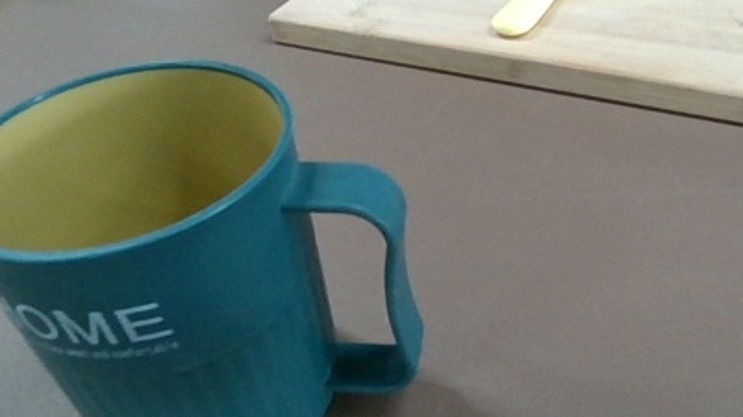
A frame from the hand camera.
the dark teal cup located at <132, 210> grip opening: 8.1 cm
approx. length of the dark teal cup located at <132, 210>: 11.8 cm
